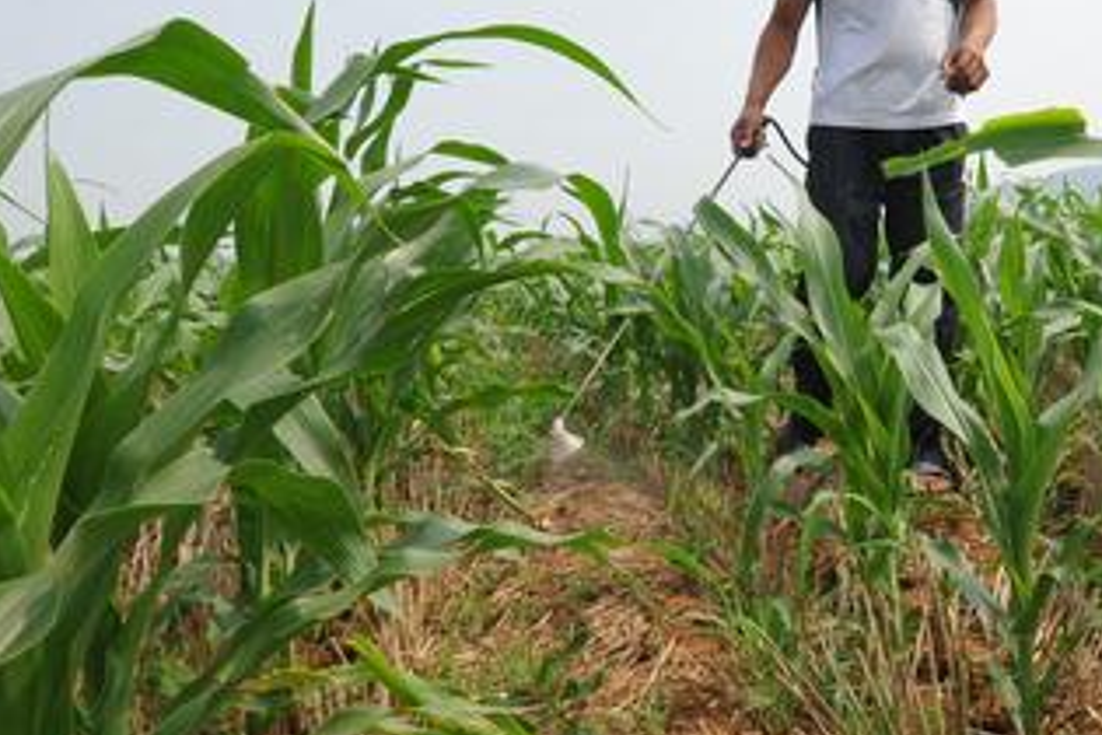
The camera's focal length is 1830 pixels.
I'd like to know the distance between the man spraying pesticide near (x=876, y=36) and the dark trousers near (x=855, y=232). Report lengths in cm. 45cm
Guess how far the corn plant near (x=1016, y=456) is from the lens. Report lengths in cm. 255cm
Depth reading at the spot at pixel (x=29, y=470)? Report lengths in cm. 179cm
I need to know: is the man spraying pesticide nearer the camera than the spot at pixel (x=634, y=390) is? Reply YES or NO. YES
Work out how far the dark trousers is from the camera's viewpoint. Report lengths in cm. 419cm
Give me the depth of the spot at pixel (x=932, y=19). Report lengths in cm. 417cm
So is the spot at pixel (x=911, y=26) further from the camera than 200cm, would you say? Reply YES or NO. YES
